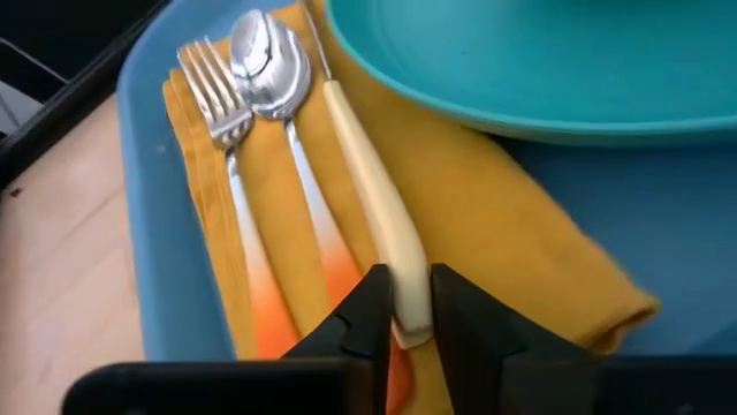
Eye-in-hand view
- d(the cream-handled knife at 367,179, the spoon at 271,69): 9.0 cm
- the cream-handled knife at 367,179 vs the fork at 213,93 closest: the cream-handled knife
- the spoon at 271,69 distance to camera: 17.7 cm
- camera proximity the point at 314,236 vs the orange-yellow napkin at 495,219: the orange-yellow napkin at 495,219
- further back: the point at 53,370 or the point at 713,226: the point at 53,370
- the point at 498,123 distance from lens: 9.9 cm
